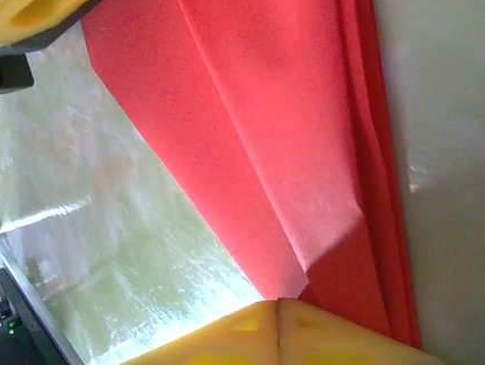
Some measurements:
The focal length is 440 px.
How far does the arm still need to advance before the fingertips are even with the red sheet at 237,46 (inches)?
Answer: About 0.5 in.
